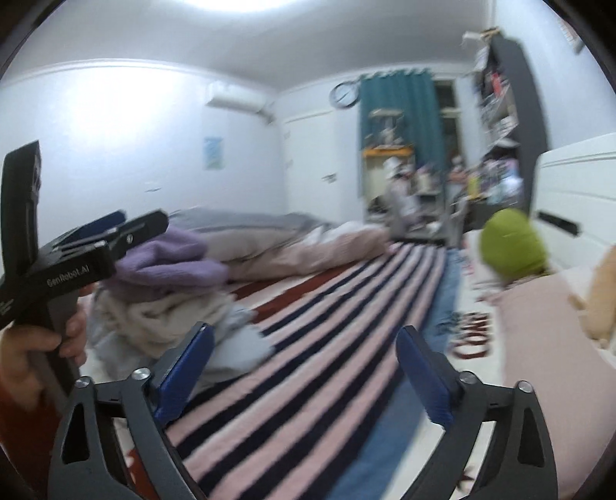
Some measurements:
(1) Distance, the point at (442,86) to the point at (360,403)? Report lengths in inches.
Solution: 139.8 in
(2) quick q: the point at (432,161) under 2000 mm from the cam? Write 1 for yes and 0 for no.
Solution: 0
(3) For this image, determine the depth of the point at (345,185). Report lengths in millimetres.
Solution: 3256 mm
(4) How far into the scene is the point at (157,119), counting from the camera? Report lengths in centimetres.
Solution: 189.6 cm
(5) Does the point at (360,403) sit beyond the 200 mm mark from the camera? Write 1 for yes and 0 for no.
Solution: 1
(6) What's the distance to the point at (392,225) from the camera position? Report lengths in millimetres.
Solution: 1939 mm
